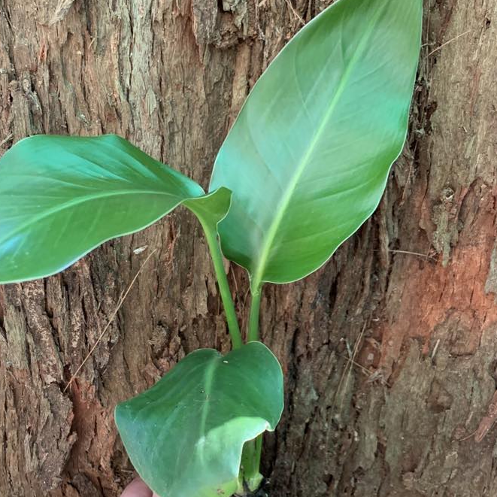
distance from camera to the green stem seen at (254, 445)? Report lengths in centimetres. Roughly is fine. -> It's roughly 59cm from the lens.
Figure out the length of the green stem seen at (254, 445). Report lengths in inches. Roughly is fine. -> About 6in, I think.
